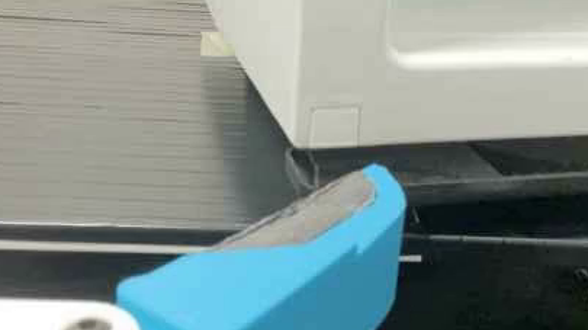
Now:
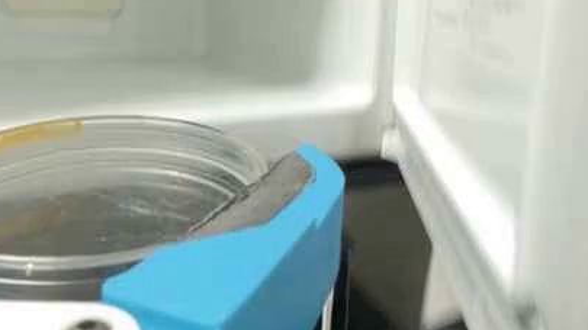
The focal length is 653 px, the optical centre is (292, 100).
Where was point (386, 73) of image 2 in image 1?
out of view
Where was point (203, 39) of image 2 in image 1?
out of view
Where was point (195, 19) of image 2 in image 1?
out of view
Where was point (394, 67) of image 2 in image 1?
out of view
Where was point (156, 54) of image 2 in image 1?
out of view
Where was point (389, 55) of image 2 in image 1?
out of view
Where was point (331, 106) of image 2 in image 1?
out of view
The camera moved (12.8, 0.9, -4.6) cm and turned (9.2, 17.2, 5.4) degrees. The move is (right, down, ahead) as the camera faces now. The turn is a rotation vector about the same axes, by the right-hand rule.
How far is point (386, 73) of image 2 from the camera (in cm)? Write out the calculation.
In image 1: out of view, so can't triangulate
Depth by eye ≈ 39.8 cm
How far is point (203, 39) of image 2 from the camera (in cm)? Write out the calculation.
In image 1: out of view, so can't triangulate
Depth by eye ≈ 59.6 cm
